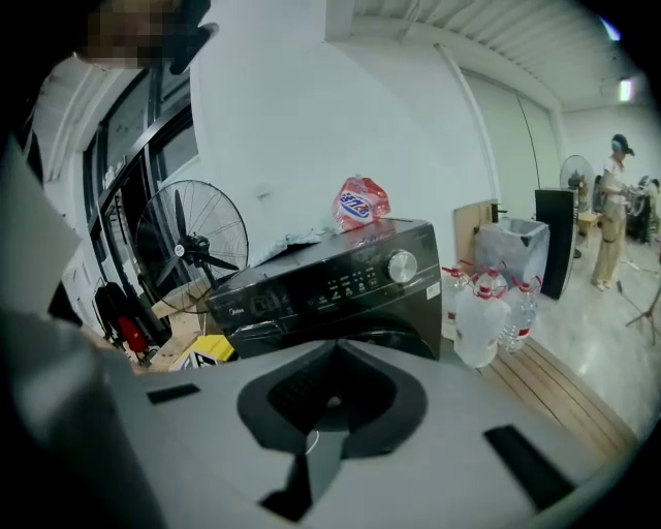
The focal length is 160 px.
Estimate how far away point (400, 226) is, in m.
0.35
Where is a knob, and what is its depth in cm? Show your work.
Location: (402, 266)
Opposite edges: (390, 278), (413, 255)
Apparent size = sqrt((413 - 390)^2 + (278 - 255)^2) = 33 px
Physical size ≈ 6.5 cm
Distance from the camera = focal length * physical size / apparent size = 160 * 6.5 / 33 = 31.5 cm
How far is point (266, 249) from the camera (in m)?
0.52
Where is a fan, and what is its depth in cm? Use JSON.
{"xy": [191, 243], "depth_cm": 70.7}
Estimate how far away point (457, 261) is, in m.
1.19
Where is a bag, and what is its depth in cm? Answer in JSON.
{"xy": [357, 203], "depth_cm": 54.2}
